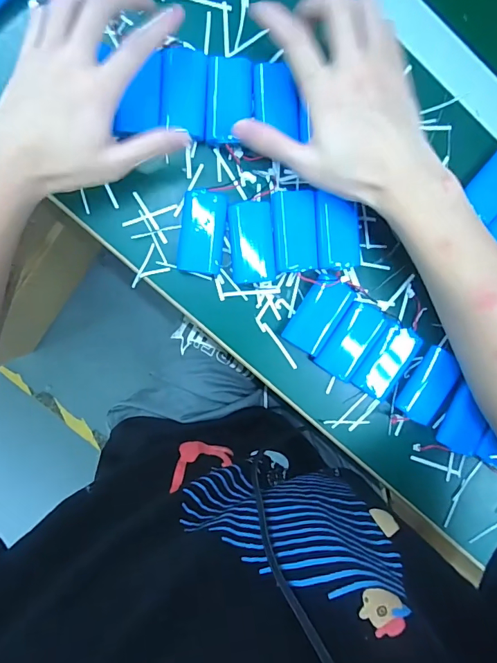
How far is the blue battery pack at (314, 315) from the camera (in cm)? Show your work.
Edge pixels: (341, 280), (295, 347)
Physical span ≈ 7.2 cm
Span in pixels = √((341 − 295)² + (347 − 280)²) = 81 px
Focal length ≈ 430 px
Distance from the camera = focal length × physical span ÷ span in pixels = 430 × 7.2 ÷ 81 = 38.2 cm
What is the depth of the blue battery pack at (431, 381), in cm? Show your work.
Edge pixels: (450, 352), (408, 419)
Physical span ≈ 7.3 cm
Span in pixels = √((450 − 408)² + (419 − 352)²) = 79 px
Distance from the camera = focal length × physical span ÷ span in pixels = 430 × 7.3 ÷ 79 = 39.7 cm
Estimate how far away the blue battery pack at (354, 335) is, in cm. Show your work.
Edge pixels: (375, 304), (327, 373)
Physical span ≈ 7.4 cm
Span in pixels = √((375 − 327)² + (373 − 304)²) = 84 px
Distance from the camera = focal length × physical span ÷ span in pixels = 430 × 7.4 ÷ 84 = 37.9 cm
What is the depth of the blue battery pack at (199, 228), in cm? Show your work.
Edge pixels: (206, 189), (196, 274)
Physical span ≈ 7.3 cm
Span in pixels = √((206 − 196)² + (274 − 189)²) = 86 px
Distance from the camera = focal length × physical span ÷ span in pixels = 430 × 7.3 ÷ 86 = 36.5 cm
